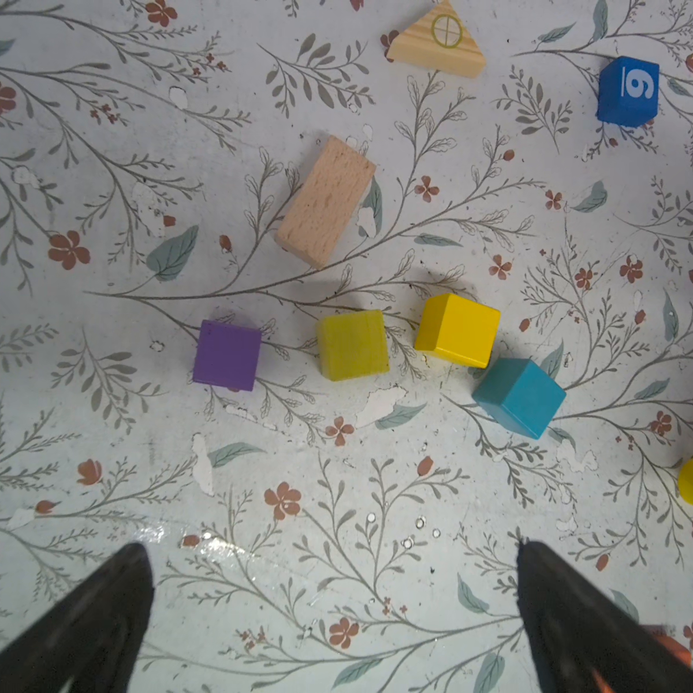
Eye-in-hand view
Prompt: If only the right half of the picture were kept, would the teal cube at column 518, row 395 be cropped out?
Response: no

Prompt: Compared with the teal cube at column 518, row 395, does the triangle have more room between it and the photo's top edge?
Response: no

